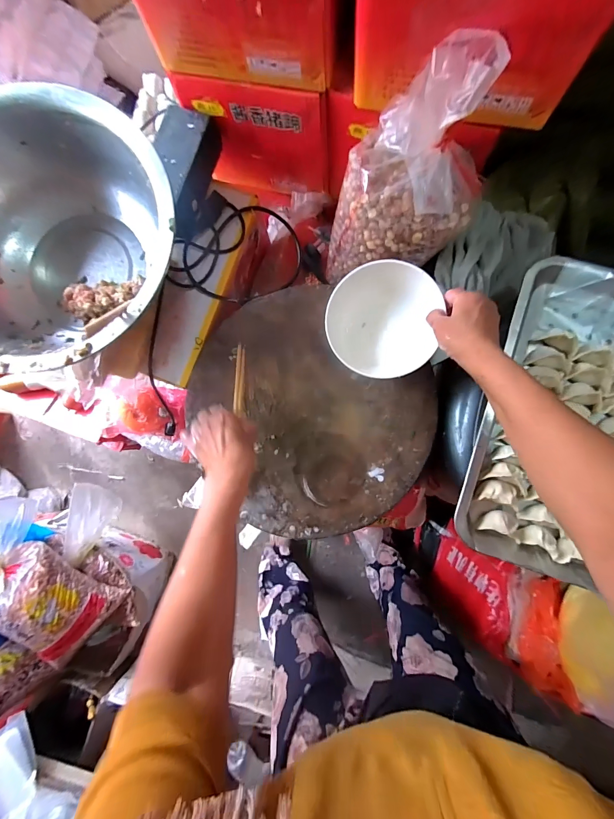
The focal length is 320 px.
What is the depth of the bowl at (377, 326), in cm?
45.1
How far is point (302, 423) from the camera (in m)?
0.474
